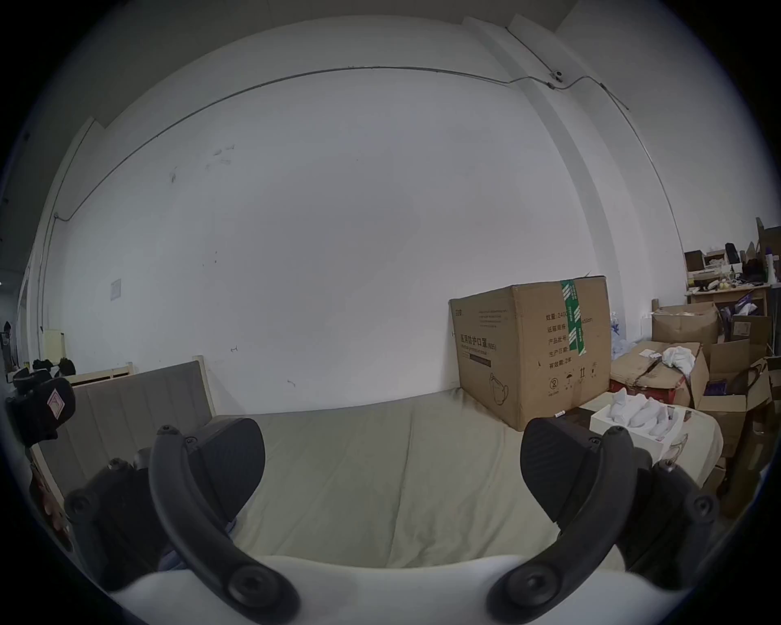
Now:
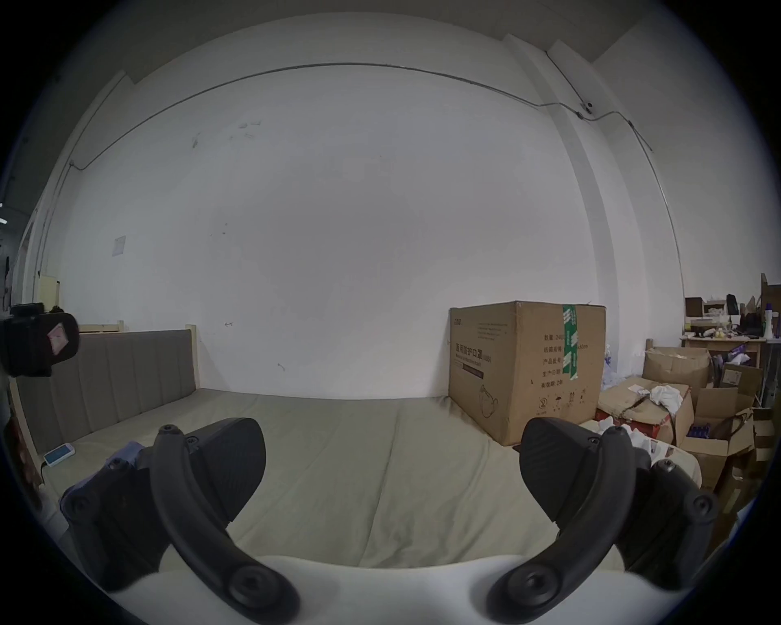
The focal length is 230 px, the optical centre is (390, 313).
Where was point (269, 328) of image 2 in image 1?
[275, 347]
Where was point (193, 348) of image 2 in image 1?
[203, 378]
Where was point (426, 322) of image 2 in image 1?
[427, 317]
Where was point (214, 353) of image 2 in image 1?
[225, 379]
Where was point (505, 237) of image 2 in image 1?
[494, 220]
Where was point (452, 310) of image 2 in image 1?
[451, 302]
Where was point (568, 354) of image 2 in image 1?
[572, 330]
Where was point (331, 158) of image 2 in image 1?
[309, 169]
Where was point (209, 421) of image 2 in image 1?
hidden
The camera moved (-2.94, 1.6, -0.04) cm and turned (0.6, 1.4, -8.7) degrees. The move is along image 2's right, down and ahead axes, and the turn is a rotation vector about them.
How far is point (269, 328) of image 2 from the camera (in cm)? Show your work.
In image 1: (275, 347)
Lens distortion: too large to triangulate
Depth by eye ≈ 114.2 cm
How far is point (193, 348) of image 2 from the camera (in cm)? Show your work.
In image 1: (203, 378)
Lens distortion: too large to triangulate
Depth by eye ≈ 103.5 cm
